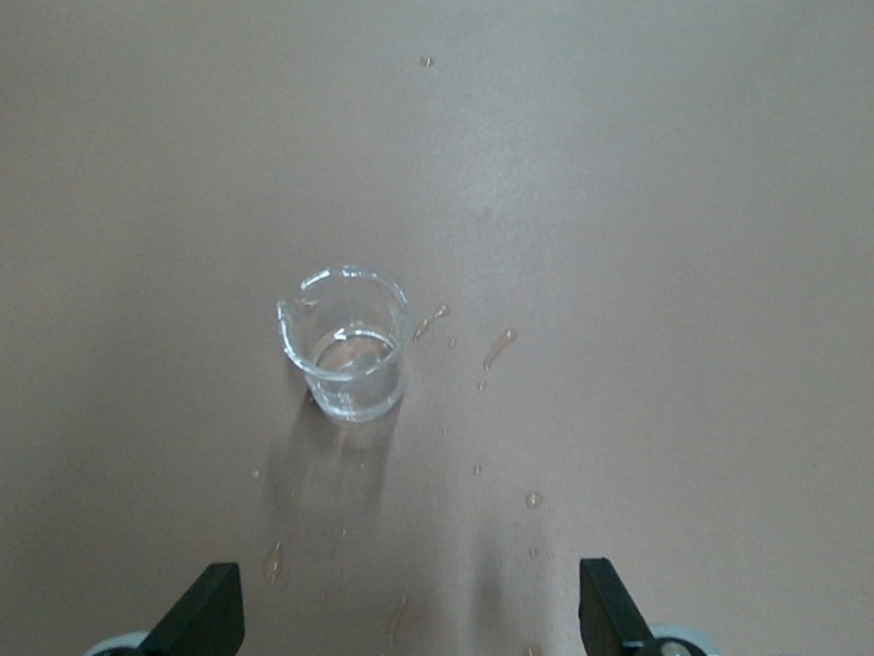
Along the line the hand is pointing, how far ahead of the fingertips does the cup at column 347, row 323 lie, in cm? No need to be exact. The cup at column 347, row 323 is 13 centimetres ahead.
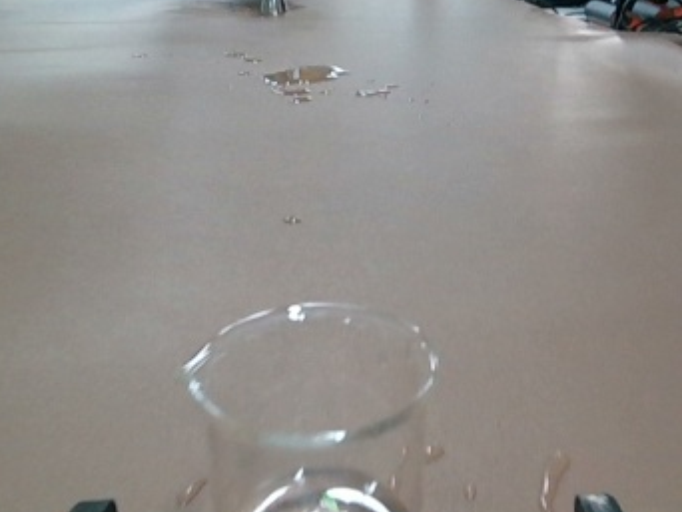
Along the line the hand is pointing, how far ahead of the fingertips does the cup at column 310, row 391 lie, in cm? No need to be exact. The cup at column 310, row 391 is 8 centimetres ahead.
